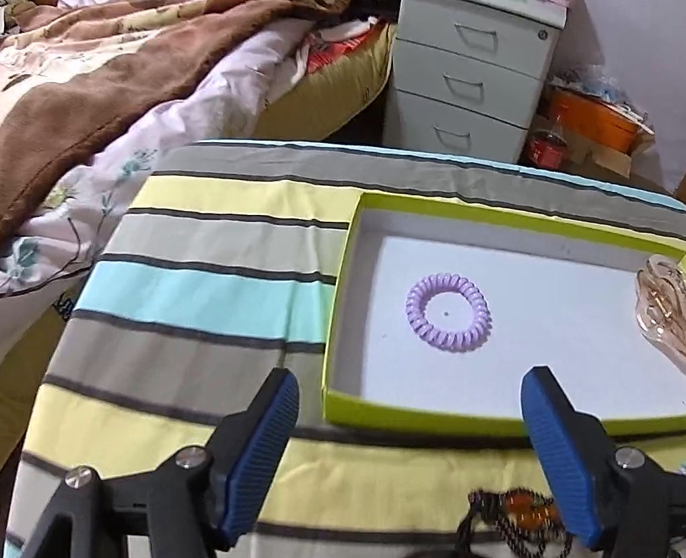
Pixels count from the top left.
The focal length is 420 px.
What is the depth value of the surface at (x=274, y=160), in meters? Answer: Around 0.354 m.
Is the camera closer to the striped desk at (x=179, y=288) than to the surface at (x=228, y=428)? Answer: no
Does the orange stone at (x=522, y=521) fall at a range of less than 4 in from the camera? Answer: no
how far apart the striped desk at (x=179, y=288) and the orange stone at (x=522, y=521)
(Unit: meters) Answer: approx 0.241 m
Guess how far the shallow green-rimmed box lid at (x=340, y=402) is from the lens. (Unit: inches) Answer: About 7.2 in.
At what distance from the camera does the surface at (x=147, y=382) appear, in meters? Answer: The depth is 0.213 m.
